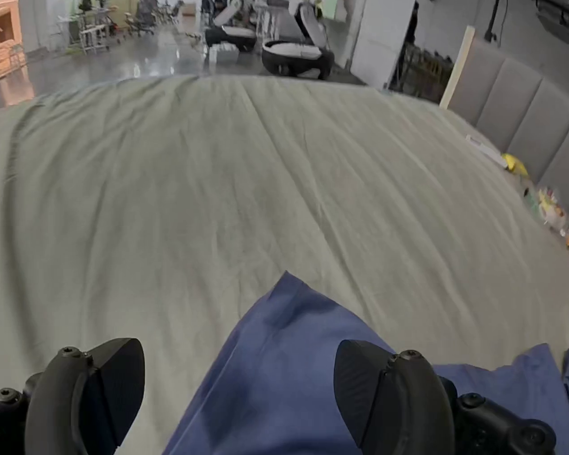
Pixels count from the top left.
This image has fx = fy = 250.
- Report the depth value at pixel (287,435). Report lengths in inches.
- Approximately 4.7 in.
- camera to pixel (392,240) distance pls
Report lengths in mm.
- It's roughly 261 mm from the lens.
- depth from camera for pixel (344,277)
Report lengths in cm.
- Close to 21.5 cm.
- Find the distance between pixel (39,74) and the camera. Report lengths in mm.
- Roughly 2199 mm.
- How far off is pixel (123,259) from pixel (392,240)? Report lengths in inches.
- Best guess: 10.2 in.
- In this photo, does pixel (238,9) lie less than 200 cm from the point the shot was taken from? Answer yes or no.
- No.
